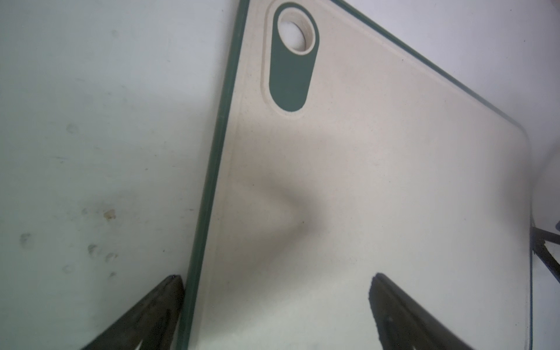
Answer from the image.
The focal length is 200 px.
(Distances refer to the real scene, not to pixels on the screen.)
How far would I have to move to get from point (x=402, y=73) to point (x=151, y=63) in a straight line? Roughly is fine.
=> approximately 18 centimetres
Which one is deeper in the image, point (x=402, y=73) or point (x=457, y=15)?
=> point (x=457, y=15)
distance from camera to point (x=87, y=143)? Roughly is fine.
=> approximately 8 centimetres
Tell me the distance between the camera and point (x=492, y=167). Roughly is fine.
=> approximately 21 centimetres
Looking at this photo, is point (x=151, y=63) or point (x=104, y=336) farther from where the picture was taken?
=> point (x=151, y=63)
